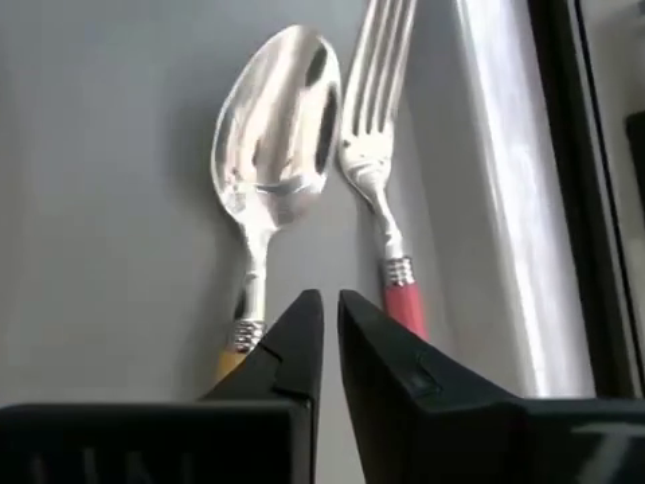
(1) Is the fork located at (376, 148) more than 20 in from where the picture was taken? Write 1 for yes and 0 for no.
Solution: 0
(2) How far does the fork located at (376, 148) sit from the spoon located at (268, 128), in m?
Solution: 0.046 m
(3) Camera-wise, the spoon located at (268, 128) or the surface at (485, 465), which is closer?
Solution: The surface at (485, 465)
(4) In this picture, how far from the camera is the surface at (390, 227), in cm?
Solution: 16.6 cm
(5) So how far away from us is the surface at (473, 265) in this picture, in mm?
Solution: 188 mm
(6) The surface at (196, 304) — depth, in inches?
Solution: 5.4 in
